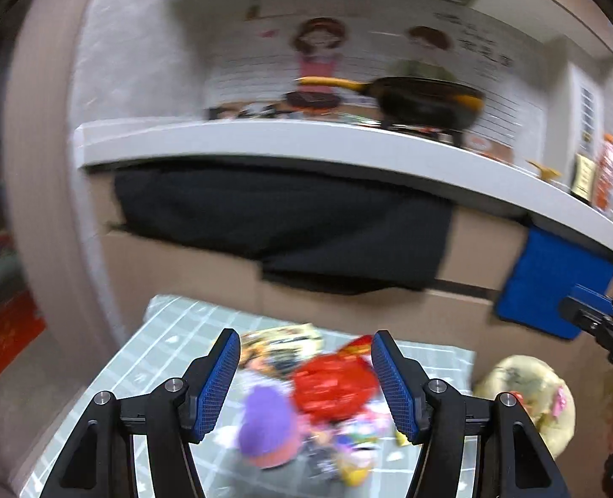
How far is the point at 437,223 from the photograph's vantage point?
1.144 ft

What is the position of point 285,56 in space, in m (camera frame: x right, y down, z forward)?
(-0.074, -0.726, 0.776)

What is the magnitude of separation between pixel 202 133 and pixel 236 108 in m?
0.661

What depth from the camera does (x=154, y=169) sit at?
421 mm

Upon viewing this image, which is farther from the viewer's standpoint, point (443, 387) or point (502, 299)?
point (502, 299)

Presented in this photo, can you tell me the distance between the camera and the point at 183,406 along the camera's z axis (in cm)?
6.2

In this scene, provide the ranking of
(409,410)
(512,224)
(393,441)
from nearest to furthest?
1. (409,410)
2. (393,441)
3. (512,224)

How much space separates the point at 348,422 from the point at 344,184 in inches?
12.40

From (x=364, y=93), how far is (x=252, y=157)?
0.397 metres

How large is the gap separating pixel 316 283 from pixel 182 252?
281mm

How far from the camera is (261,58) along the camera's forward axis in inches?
31.25

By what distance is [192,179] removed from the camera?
0.408 meters

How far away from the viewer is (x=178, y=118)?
77.8cm

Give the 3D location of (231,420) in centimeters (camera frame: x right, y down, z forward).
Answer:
(-9.7, 21.9, 27.0)

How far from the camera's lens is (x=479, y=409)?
0.059 metres

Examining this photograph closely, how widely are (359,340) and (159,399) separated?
13.85 inches

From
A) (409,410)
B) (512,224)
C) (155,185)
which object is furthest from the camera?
(155,185)

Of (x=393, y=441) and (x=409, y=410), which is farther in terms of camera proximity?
(x=393, y=441)

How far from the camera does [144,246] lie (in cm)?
51.0

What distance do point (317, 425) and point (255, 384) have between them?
0.420ft

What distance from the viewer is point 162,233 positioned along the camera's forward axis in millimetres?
467

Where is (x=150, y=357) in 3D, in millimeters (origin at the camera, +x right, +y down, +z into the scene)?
(-252, 171, 336)

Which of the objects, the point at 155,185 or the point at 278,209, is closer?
the point at 278,209
